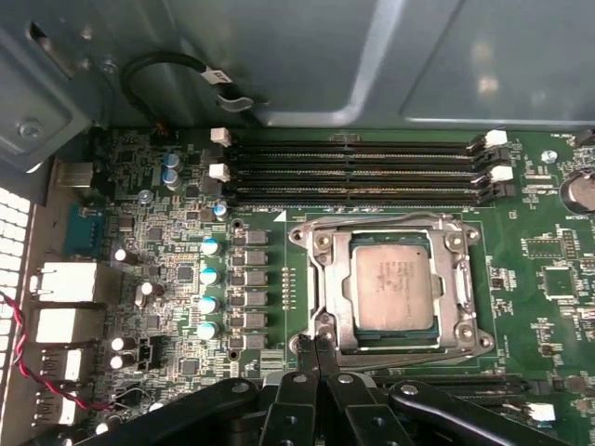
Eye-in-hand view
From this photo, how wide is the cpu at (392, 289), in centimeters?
~4.1 centimeters.

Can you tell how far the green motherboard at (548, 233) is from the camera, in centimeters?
~20.3 centimeters.

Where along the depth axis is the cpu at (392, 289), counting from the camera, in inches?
~7.3 inches.

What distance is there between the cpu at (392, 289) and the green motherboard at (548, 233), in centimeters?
~9.8 centimeters.

